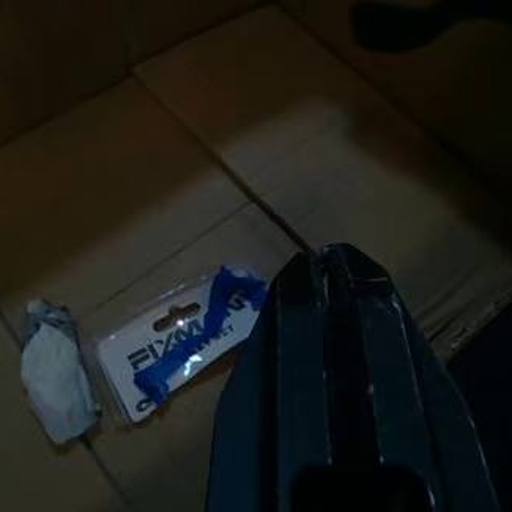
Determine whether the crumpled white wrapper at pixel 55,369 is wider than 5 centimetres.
no
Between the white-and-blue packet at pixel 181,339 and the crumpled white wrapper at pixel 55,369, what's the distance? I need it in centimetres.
6.5 centimetres
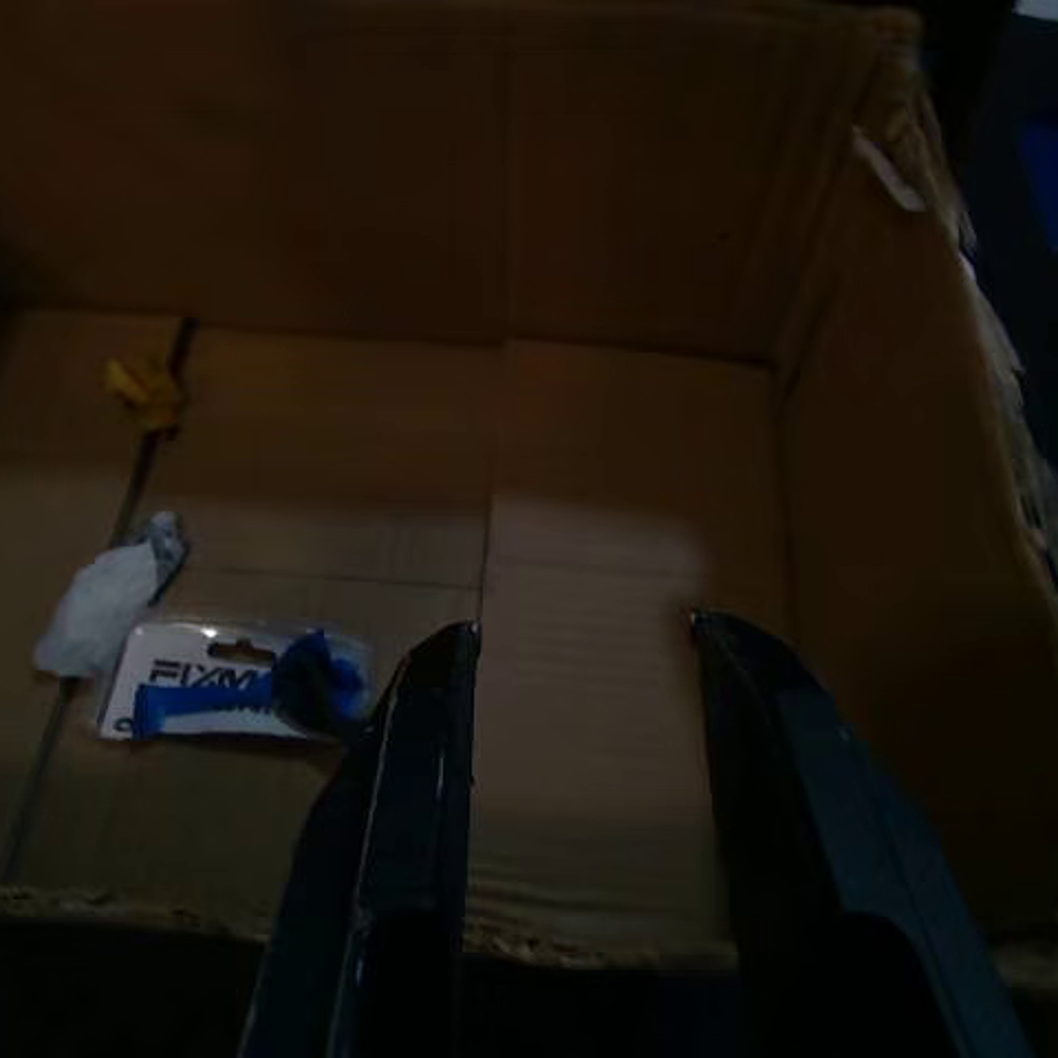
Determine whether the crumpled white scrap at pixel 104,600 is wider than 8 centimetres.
no
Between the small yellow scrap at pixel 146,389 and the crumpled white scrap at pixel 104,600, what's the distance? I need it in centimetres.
10.2 centimetres
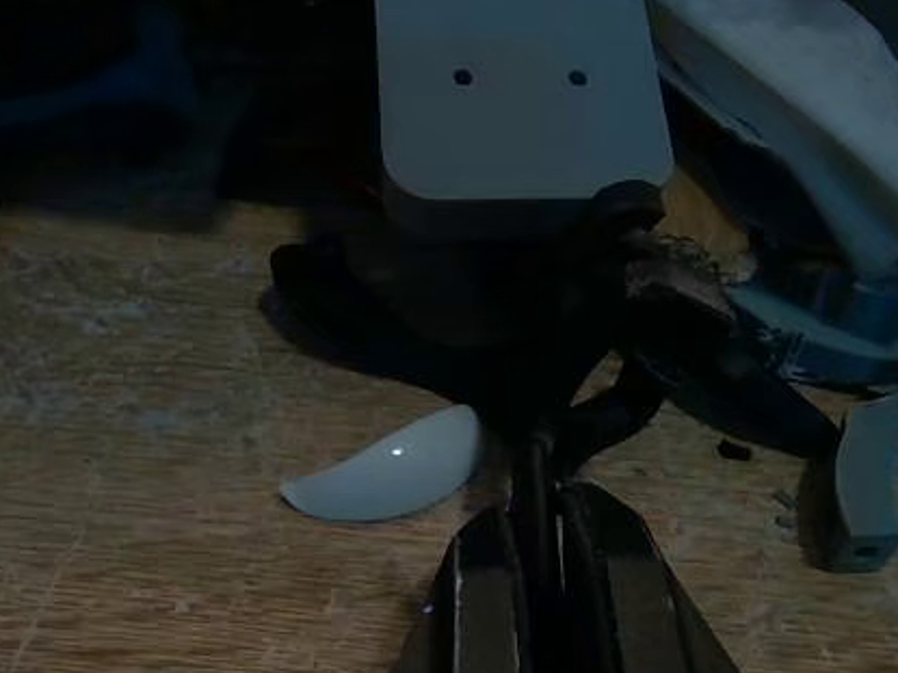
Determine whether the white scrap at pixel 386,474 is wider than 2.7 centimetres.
no
